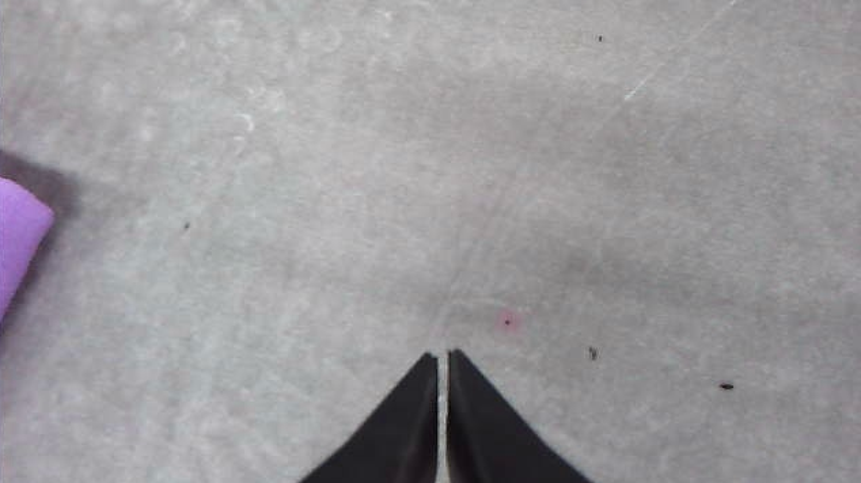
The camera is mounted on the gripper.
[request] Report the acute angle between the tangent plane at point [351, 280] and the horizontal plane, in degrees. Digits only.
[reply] 0
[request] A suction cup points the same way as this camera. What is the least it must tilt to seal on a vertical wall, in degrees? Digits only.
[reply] 73
